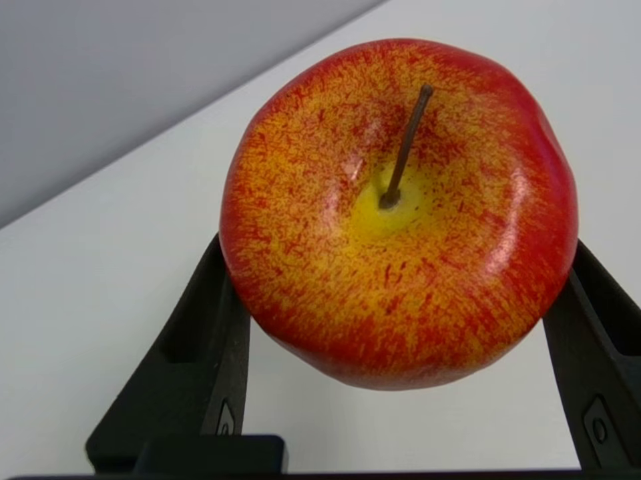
which nearer pixel [428, 69] or pixel [31, 395] = pixel [428, 69]
pixel [292, 205] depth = 80mm
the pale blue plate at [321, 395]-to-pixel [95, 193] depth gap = not visible
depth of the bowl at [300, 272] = not in this picture
pixel of the apple = [396, 213]
